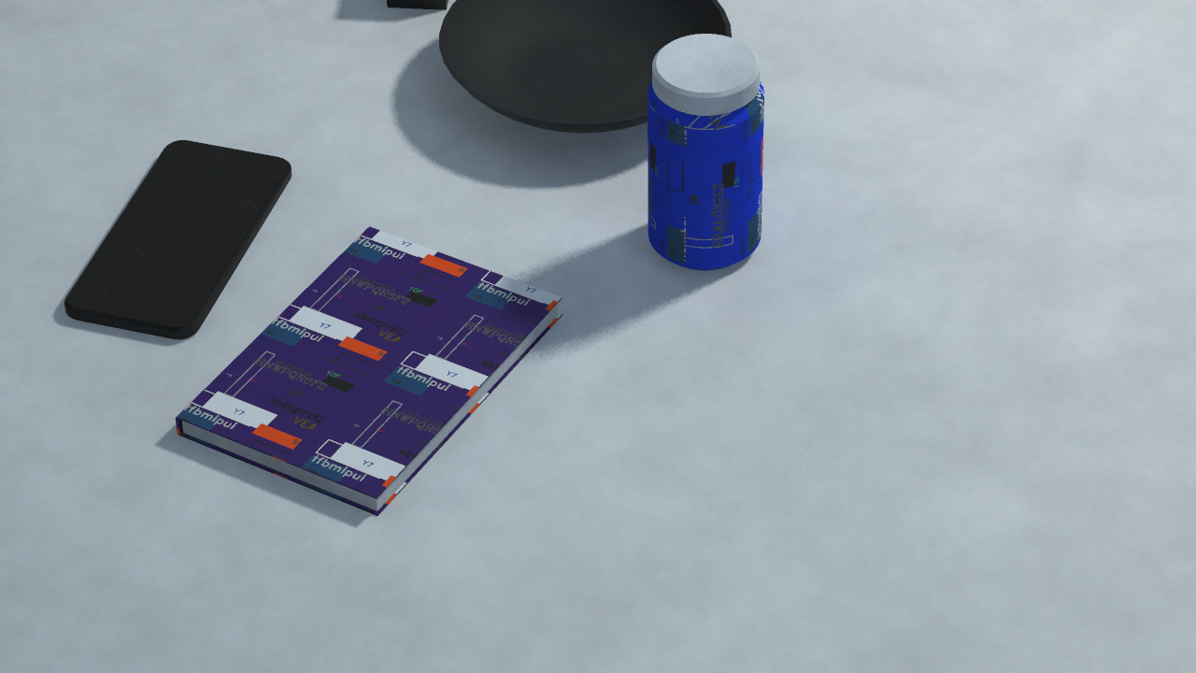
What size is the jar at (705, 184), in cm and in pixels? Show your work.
Actual size: about 12.9 cm
Opposite edges: (705, 34), (705, 269)
Apparent size = 269 - 34 = 235 px
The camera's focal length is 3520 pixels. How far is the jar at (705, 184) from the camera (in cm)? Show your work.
Depth = focal length * actual size / apparent size = 3520 * 12.9 / 235 = 193.2 cm
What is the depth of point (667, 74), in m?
1.84
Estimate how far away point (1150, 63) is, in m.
2.05
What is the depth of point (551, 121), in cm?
196.0
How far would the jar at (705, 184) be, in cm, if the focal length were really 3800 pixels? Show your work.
Depth = focal length * actual size / apparent size = 3800 * 12.9 / 235 = 208.6 cm
